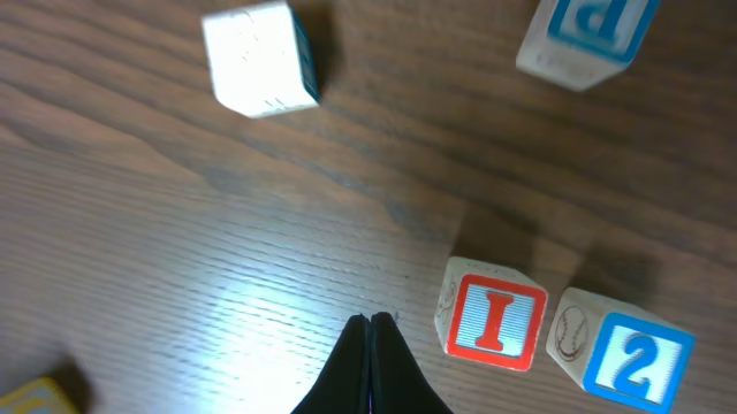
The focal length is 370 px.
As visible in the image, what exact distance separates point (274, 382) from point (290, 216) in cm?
7.4

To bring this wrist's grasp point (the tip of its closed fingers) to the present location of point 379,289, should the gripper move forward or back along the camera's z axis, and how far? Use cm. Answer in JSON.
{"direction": "forward", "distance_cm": 6.5}

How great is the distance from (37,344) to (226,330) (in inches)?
3.59

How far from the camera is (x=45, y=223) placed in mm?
169

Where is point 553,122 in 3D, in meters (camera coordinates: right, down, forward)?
(0.077, -0.034, 0.151)

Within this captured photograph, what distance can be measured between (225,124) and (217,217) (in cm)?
4.1

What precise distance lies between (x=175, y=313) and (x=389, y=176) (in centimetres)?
11.3

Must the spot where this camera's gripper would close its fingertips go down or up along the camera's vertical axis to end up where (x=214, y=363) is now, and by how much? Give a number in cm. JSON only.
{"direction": "down", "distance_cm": 3.6}

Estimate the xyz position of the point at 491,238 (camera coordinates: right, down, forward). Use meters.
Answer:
(0.052, 0.014, 0.155)

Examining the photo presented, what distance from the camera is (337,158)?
6.21 inches

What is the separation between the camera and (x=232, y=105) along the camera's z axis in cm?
13.2

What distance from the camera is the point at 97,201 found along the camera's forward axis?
16.6cm

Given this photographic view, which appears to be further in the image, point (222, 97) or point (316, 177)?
point (316, 177)

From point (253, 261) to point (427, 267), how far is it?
0.075 meters

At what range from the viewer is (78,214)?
16.7 cm

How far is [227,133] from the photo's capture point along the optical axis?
16.1 cm

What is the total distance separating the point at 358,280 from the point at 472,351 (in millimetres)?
54

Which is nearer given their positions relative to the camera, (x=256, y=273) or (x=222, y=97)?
(x=222, y=97)

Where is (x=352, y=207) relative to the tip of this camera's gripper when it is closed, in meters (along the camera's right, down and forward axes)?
(-0.005, -0.034, 0.064)

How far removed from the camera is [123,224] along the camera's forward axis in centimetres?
16.6

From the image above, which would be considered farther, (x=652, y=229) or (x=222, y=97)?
(x=652, y=229)

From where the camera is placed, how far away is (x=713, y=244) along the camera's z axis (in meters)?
0.149

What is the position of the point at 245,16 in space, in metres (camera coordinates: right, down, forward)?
(-0.041, -0.065, 0.127)

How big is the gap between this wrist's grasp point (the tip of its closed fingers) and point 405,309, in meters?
0.067

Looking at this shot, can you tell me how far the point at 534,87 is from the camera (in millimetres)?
151
